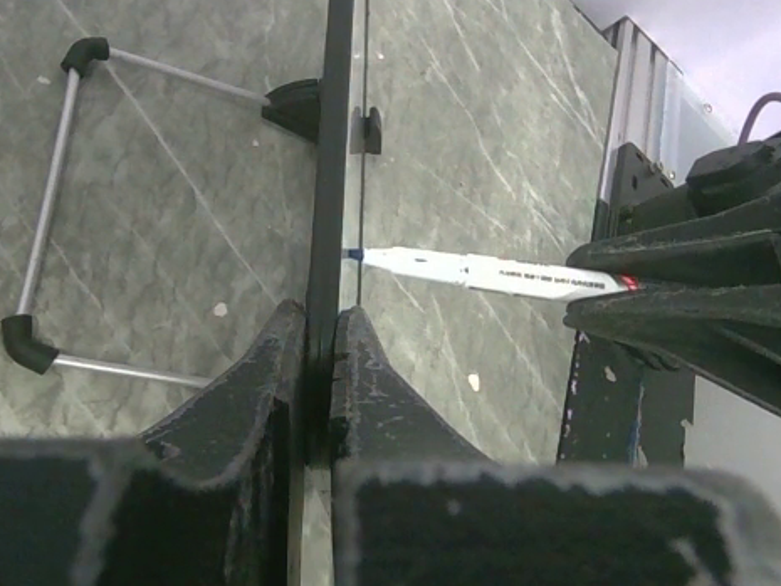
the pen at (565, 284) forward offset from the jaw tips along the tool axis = 38 millimetres.
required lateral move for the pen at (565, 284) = Right.
